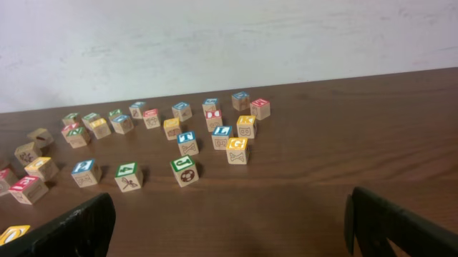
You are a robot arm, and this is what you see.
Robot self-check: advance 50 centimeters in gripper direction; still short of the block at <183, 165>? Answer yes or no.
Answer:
No.
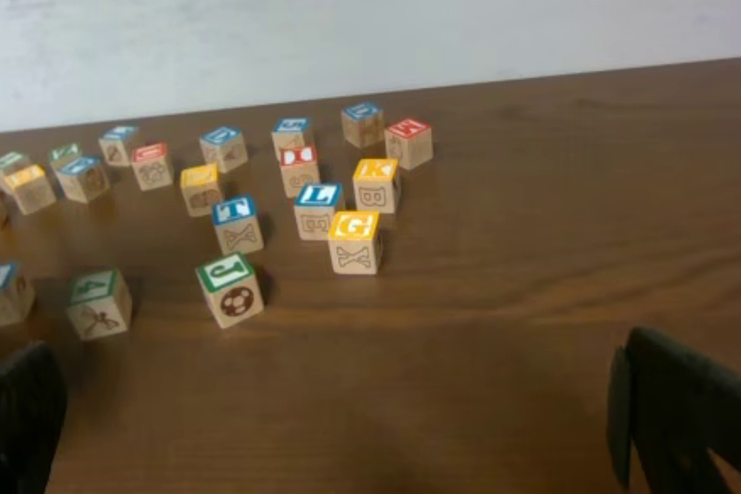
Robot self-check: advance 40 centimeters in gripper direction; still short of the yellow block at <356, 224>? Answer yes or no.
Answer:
No.
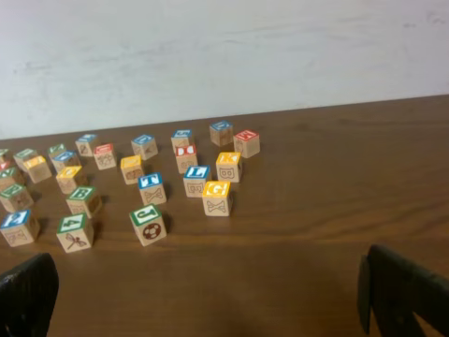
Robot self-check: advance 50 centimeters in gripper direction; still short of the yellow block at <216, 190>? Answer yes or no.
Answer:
No.
